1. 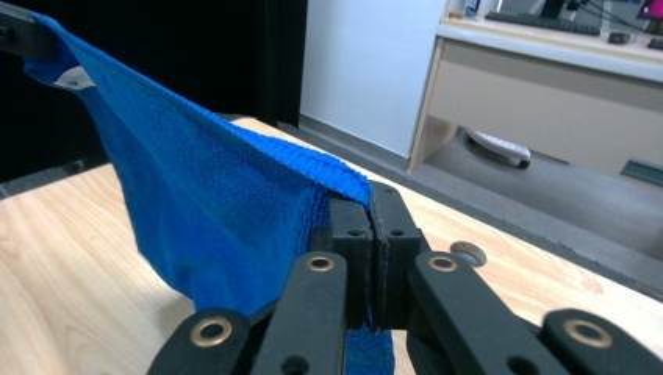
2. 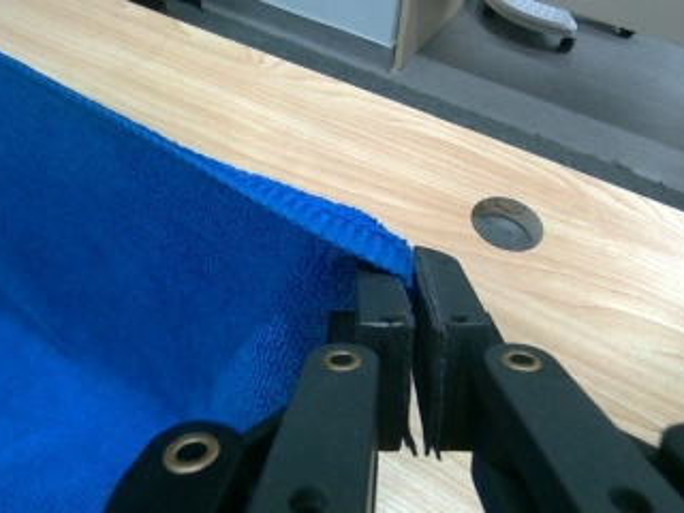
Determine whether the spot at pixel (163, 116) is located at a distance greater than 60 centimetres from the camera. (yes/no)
no

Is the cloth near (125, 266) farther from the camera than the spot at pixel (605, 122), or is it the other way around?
The spot at pixel (605, 122).

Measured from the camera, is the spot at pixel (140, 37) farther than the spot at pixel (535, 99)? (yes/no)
no

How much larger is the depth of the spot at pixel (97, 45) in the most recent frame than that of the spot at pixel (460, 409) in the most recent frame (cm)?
34 centimetres, approximately.

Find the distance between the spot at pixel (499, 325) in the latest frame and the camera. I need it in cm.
Approximately 26 centimetres.

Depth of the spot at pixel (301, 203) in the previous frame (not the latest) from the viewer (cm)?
Depth: 11 centimetres.

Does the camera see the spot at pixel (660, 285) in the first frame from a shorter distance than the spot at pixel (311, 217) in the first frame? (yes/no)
no

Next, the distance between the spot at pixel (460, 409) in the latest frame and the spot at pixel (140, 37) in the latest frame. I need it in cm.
About 47 centimetres apart.

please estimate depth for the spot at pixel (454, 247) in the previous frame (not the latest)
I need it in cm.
48 centimetres from the camera.

